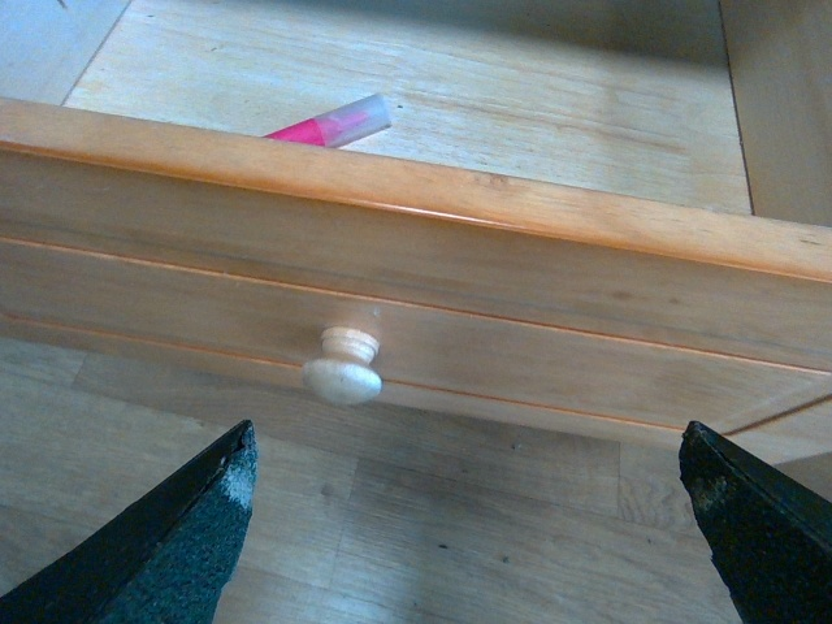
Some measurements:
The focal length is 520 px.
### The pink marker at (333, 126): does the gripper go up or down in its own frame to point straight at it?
Up

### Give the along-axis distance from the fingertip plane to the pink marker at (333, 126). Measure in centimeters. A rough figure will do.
18 cm

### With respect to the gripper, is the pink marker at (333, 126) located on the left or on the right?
Left

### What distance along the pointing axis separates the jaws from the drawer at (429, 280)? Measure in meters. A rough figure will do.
0.04 m

